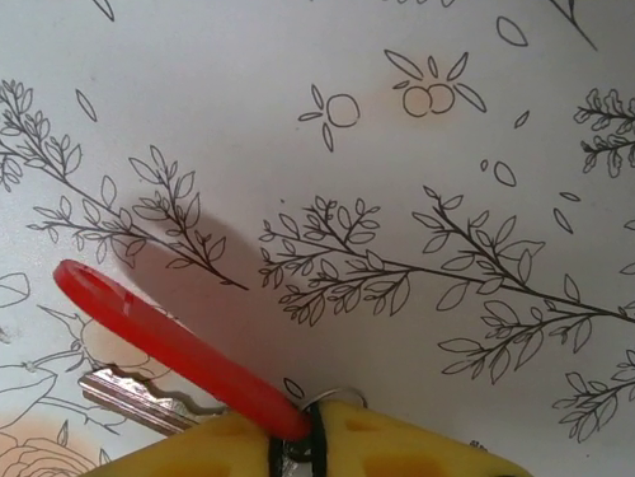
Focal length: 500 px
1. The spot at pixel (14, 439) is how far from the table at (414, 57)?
Somewhere around 10.5 cm.
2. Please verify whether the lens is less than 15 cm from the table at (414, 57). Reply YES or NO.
YES
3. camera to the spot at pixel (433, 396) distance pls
Its depth is about 9.8 cm.
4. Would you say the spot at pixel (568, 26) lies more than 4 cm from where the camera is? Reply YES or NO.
YES
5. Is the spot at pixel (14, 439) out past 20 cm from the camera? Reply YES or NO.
NO
